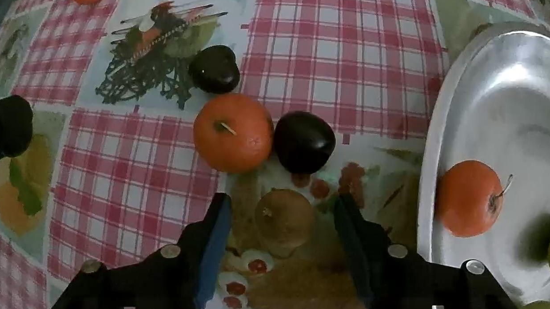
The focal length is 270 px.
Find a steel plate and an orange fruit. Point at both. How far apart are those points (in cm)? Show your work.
Steel plate: at (495, 98), depth ≈ 12.9 cm
Orange fruit: at (233, 128), depth ≈ 10.9 cm
Offset across the image ≈ 15.2 cm
Depth offset = 12.9 - 10.9 = 2.0 cm
Total distance = √(offset across the image² + depth offset²) = √(15.2² + 2.0²) = 15.3 cm
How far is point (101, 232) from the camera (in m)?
0.126
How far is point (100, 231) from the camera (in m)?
0.127
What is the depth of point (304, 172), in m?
0.121
